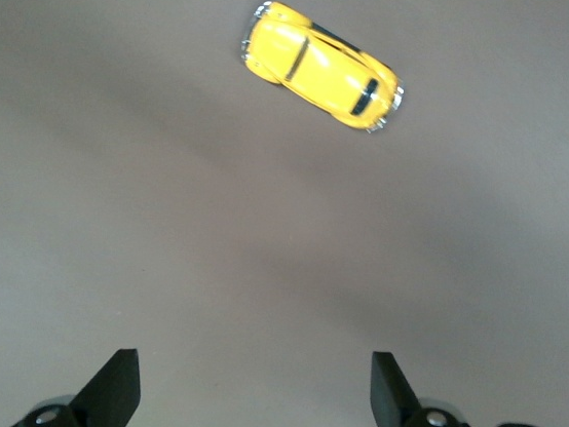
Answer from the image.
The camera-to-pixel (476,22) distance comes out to 25.6cm.
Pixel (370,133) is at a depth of 29.4cm.
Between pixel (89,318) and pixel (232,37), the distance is 30.7cm.
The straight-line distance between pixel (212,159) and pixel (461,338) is 26.8cm.
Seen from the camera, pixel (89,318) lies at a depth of 40.1cm.
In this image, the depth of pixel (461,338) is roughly 35.2cm.
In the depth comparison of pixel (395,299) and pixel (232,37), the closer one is pixel (232,37).
